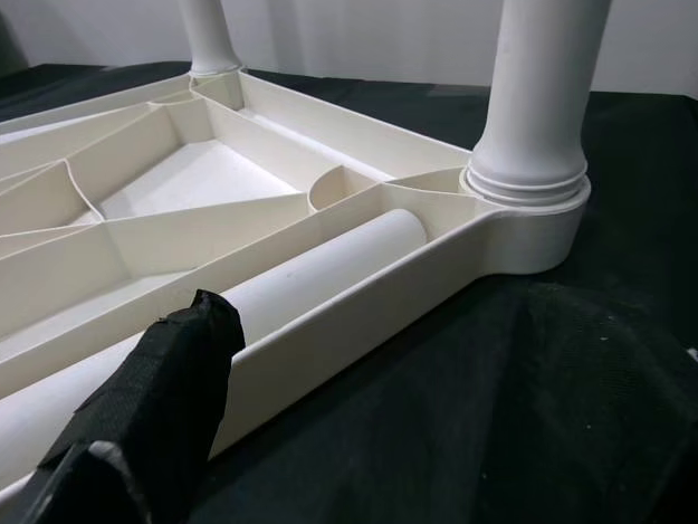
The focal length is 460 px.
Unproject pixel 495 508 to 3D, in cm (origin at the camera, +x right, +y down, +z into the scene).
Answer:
(4.2, 7.1, 13.2)

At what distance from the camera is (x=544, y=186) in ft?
0.588

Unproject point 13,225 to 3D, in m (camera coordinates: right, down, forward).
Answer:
(-0.190, -0.021, 0.263)

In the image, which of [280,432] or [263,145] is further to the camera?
[263,145]

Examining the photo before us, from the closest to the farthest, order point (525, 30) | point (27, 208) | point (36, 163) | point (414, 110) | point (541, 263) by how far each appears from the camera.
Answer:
1. point (525, 30)
2. point (541, 263)
3. point (27, 208)
4. point (36, 163)
5. point (414, 110)

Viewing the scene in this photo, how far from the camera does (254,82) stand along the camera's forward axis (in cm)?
38.0

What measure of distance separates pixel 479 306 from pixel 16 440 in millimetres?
165

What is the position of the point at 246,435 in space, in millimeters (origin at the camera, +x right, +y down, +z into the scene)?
(-36, 60, 161)

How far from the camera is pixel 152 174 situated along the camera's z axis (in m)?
0.330

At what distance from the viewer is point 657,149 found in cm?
29.8

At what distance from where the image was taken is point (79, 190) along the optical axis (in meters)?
0.290

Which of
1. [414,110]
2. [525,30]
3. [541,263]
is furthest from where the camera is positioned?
[414,110]

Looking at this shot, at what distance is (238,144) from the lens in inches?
13.26

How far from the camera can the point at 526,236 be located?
188mm

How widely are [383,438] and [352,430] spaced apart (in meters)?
0.011

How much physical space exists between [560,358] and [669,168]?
0.249m

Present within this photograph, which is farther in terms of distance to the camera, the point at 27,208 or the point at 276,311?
the point at 27,208

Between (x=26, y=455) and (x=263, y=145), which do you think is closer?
(x=26, y=455)

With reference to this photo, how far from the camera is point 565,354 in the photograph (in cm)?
8.8

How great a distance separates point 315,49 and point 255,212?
32.2 cm

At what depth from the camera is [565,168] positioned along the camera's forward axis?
180mm

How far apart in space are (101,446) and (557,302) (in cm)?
7.9

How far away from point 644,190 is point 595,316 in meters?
0.218
